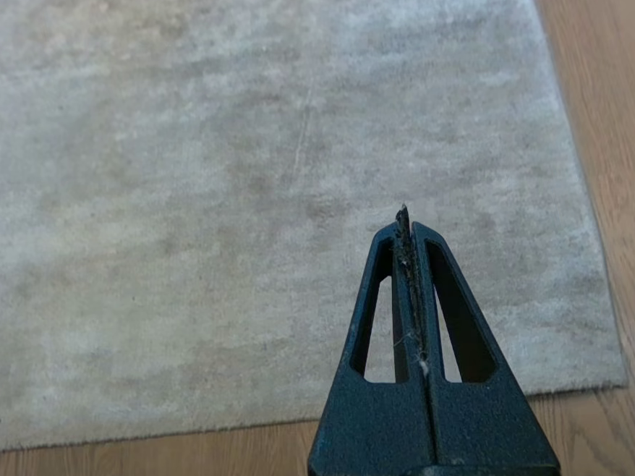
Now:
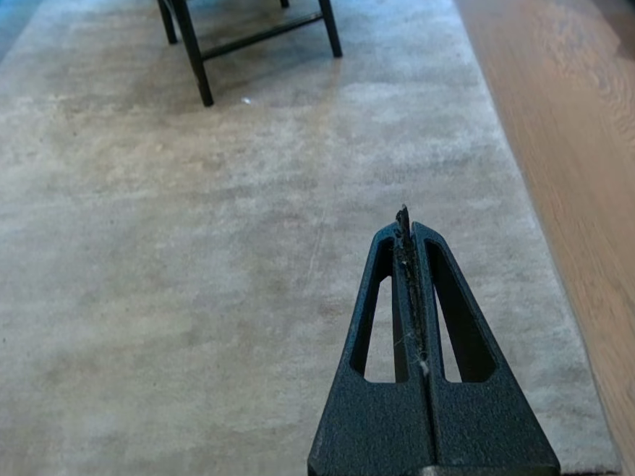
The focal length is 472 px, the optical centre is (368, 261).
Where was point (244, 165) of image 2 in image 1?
[210, 30]
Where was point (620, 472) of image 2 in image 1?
[626, 385]
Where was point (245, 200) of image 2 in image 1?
[215, 77]
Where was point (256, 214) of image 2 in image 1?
[229, 95]
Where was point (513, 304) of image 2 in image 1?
[527, 203]
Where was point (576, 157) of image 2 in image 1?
[613, 15]
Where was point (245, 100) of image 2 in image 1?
out of view
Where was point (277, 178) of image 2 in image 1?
[251, 47]
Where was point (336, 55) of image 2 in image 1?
out of view
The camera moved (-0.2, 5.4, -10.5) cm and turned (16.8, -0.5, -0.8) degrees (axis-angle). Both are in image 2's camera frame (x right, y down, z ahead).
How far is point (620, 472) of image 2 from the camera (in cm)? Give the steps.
Match in image 1: (626, 385)
Lens distortion: small
Corrected for the turn = (626, 385) rotated by (-16.8, 0.5, 0.8) degrees = (664, 556)
Parallax in y = 556 − 472 = 84 px
Pixels from centre = 556 − 261 = 295 px
Depth = (focal length × move down − pixels from centre × move ahead) ÷ parallax = (472 × 5.4 − 295 × (-10.5)) ÷ 84 = (2548.8 − (-3097.5)) ÷ 84 = 5646.3 ÷ 84 = 67.2 cm
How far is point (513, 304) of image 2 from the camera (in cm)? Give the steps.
Match in image 1: (527, 203)
Lens distortion: small
Corrected for the turn = (527, 203) rotated by (-16.8, 0.5, 0.8) degrees = (533, 345)
Parallax in y = 345 − 304 = 41 px
Pixels from centre = 345 − 261 = 84 px
Depth = (focal length × move down − pixels from centre × move ahead) ÷ parallax = (472 × 5.4 − 84 × (-10.5)) ÷ 41 = (2548.8 − (-882)) ÷ 41 = 3430.8 ÷ 41 = 83.7 cm
